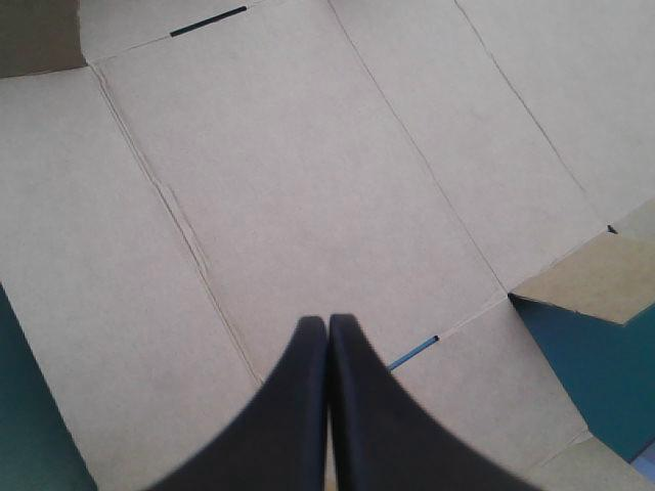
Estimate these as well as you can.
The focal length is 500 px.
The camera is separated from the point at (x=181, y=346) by 29.5 centimetres.
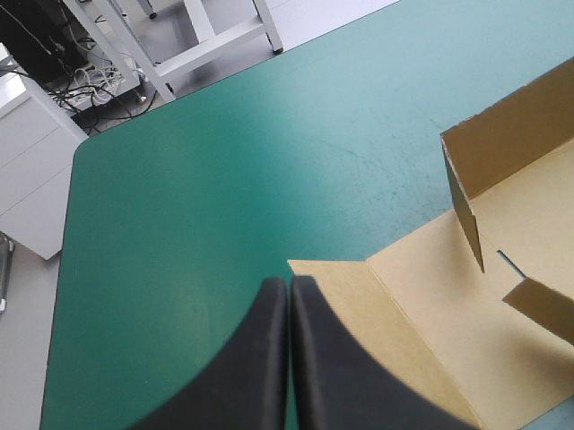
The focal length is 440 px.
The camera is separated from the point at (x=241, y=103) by 56.0 centimetres.
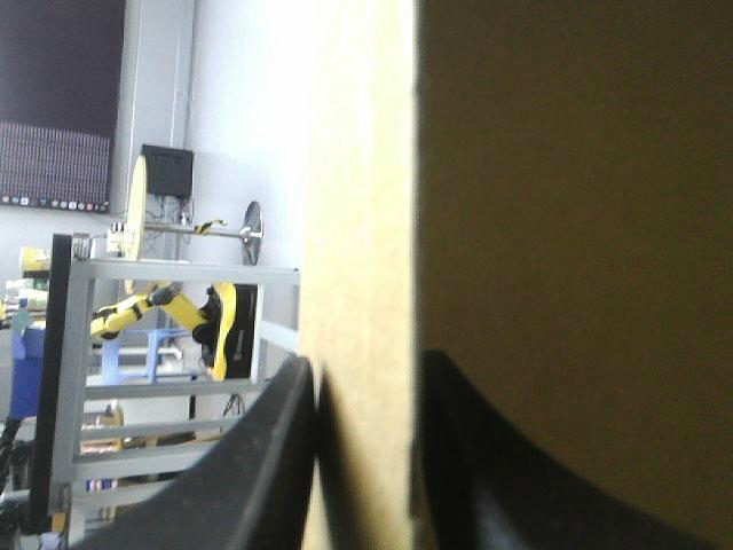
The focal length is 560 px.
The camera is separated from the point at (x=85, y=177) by 486.5 centimetres.
